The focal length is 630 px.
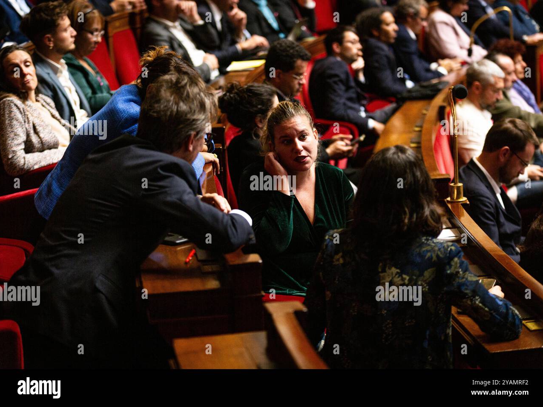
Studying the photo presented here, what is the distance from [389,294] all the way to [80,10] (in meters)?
2.54

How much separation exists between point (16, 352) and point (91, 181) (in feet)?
1.45

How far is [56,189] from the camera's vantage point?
5.68 ft

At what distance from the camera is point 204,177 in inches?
71.2

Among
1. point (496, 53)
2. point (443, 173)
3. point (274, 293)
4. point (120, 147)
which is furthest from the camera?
point (496, 53)

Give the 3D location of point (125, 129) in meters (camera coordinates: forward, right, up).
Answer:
(1.73, -0.40, 0.20)

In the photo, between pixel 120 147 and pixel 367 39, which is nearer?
pixel 120 147

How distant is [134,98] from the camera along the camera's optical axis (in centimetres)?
174

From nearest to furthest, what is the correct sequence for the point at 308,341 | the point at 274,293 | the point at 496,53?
the point at 308,341 → the point at 274,293 → the point at 496,53

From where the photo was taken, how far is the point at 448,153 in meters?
3.21

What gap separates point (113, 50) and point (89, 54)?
0.46 metres

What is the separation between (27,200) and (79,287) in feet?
3.13

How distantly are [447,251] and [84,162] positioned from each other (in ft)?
2.55

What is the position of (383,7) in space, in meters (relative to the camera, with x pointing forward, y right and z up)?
(4.79, 0.85, 1.49)

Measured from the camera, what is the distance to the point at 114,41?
380 centimetres

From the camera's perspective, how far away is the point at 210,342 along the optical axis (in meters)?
1.24

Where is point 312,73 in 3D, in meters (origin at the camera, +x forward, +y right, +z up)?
(3.96, 0.26, 0.82)

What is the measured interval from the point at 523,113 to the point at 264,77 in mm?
1531

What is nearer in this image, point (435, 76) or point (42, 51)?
point (42, 51)

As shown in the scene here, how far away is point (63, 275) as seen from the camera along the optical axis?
1277mm

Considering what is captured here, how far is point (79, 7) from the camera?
3180 mm

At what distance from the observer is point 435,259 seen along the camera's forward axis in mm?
1230

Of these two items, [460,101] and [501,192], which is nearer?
[501,192]
